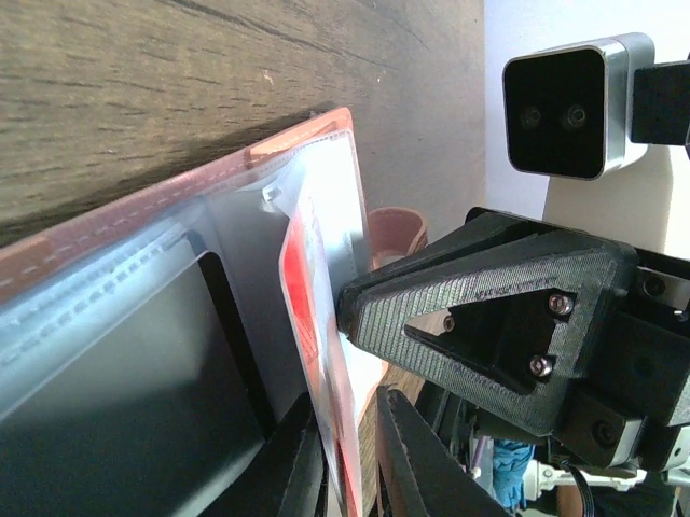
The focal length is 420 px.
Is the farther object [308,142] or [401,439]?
[308,142]

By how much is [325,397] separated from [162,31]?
77mm

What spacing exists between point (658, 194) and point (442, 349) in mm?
92

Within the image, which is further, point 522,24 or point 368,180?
point 522,24

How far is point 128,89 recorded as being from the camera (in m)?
0.066

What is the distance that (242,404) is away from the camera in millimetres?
90

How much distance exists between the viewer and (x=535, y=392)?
0.425 ft

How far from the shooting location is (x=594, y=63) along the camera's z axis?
4.95 inches

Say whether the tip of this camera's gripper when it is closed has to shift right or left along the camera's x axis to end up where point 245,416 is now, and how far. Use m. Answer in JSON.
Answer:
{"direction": "left", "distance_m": 0.023}

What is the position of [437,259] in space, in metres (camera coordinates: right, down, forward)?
(0.028, -0.001, 0.137)

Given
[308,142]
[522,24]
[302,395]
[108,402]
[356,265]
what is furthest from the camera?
[522,24]

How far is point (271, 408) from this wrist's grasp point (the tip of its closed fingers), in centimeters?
2.0

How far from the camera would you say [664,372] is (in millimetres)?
120

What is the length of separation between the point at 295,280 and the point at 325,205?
0.038 m

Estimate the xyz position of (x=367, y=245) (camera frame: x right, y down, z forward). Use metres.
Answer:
(0.006, -0.006, 0.143)

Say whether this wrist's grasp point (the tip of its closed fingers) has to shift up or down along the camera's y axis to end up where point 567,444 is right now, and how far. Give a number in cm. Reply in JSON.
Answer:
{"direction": "down", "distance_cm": 2.5}

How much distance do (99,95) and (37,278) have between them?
28mm

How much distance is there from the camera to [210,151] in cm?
8.3

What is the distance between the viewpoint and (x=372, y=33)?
16.3 cm

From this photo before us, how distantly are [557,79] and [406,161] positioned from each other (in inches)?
3.35

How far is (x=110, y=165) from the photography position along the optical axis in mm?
63

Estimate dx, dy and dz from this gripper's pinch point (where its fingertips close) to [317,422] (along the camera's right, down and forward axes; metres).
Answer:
(-0.007, -0.005, -0.017)

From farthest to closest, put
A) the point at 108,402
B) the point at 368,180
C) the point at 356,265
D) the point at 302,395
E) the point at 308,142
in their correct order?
1. the point at 368,180
2. the point at 356,265
3. the point at 308,142
4. the point at 302,395
5. the point at 108,402

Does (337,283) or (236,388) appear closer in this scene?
(236,388)

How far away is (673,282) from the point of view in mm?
124

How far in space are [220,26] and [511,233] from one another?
11.4cm

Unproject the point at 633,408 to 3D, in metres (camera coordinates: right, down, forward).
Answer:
(0.086, 0.044, 0.126)
